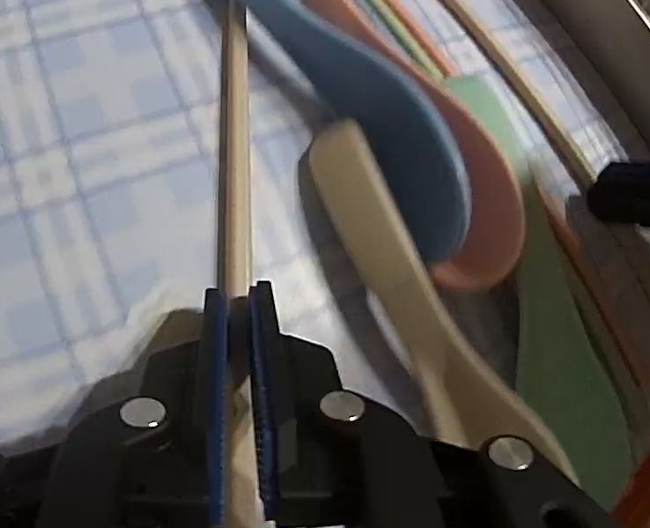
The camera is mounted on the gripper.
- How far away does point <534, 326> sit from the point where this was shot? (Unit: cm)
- 15.2 centimetres
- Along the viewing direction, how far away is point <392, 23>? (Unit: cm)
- 17.8 centimetres
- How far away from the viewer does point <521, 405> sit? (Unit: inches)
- 5.3 inches
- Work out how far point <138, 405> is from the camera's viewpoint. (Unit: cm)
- 8.0 centimetres
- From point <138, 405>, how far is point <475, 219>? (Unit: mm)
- 96 millimetres
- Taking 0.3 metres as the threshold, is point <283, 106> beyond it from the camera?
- nope
